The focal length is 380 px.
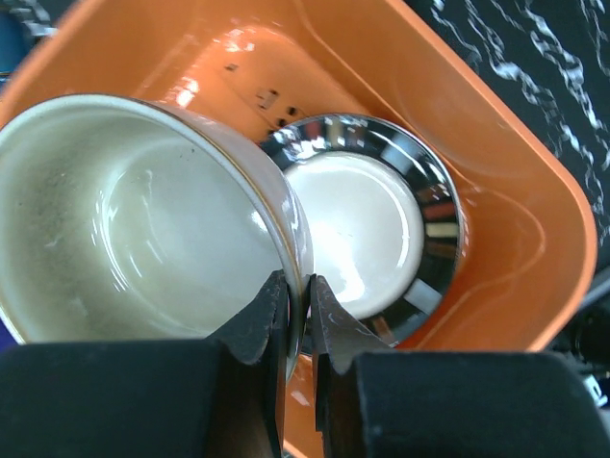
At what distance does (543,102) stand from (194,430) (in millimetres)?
509

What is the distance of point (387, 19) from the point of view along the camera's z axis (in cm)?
25.5

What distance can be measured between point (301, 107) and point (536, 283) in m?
0.270

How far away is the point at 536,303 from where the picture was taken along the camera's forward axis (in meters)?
0.286

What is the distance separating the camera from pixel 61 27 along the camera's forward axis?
0.754ft

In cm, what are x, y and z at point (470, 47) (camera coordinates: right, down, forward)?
(18.5, -20.3, 41.6)

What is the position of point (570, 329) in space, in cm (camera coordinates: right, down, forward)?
(31.3, 11.9, 43.5)

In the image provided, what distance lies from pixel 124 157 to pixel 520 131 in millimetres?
244

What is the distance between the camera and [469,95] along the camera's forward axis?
259 millimetres

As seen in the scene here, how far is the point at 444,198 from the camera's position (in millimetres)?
350

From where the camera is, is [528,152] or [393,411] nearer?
[393,411]

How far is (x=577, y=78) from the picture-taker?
1.393ft

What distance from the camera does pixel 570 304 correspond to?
0.863 feet

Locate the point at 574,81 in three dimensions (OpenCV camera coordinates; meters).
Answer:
(0.309, -0.169, 0.425)

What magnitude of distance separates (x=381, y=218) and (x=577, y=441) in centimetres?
34.1

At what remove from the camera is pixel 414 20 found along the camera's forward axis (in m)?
0.243

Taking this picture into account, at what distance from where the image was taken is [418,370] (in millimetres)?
33

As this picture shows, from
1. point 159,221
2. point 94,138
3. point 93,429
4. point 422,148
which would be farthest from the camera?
point 422,148

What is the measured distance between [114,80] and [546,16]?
1.499 feet

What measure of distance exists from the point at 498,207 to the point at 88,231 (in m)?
0.325

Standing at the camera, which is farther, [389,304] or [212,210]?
[389,304]

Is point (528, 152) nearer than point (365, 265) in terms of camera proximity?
Yes

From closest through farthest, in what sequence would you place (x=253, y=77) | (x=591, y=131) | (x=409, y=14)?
(x=409, y=14) < (x=253, y=77) < (x=591, y=131)
